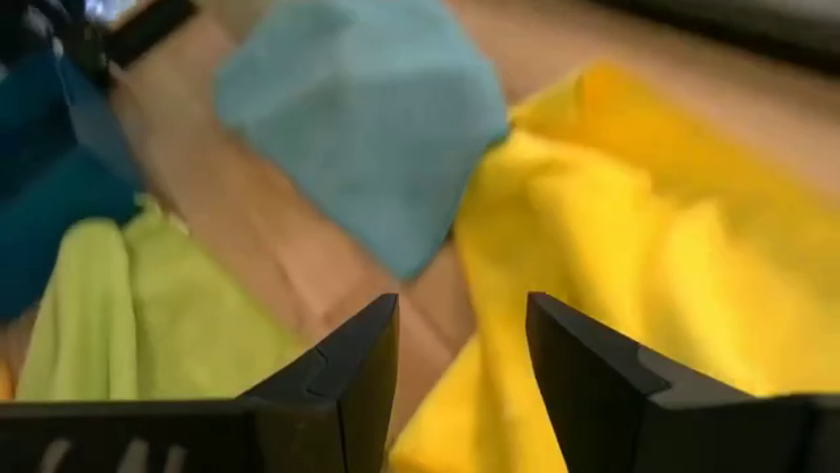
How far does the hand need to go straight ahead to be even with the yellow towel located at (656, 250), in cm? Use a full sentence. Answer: The approach depth from the fingertips to the yellow towel located at (656, 250) is about 8 cm.
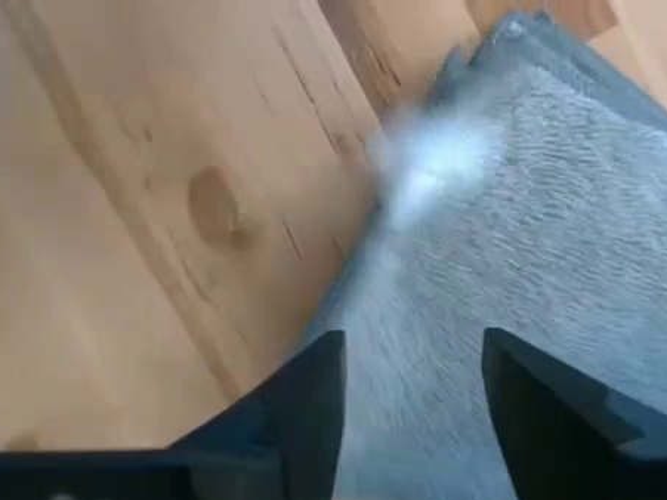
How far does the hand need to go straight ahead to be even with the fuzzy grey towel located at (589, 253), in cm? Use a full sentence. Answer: The approach depth from the fingertips to the fuzzy grey towel located at (589, 253) is about 6 cm.
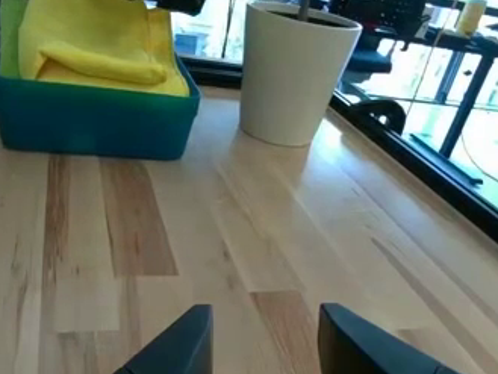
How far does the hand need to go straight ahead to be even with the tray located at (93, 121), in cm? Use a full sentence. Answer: The approach depth from the fingertips to the tray located at (93, 121) is about 35 cm.
